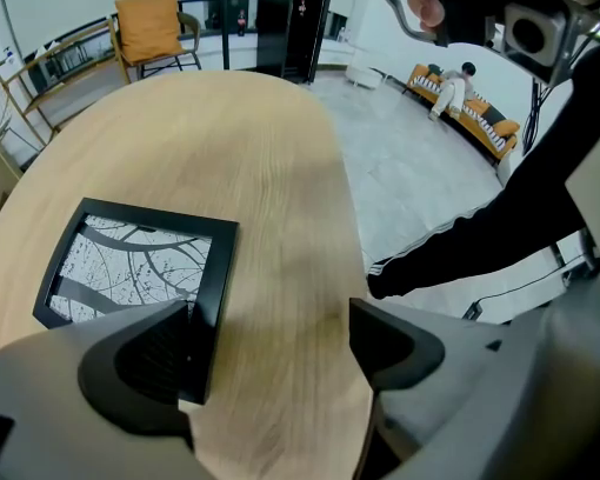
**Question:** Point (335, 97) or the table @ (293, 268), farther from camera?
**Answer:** Point (335, 97).

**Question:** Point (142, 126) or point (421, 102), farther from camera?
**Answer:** Point (421, 102).

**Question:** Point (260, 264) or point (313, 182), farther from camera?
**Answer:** Point (313, 182).

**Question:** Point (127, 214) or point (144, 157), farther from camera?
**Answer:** Point (144, 157).

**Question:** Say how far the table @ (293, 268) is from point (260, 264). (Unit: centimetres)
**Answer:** 2.4 centimetres.

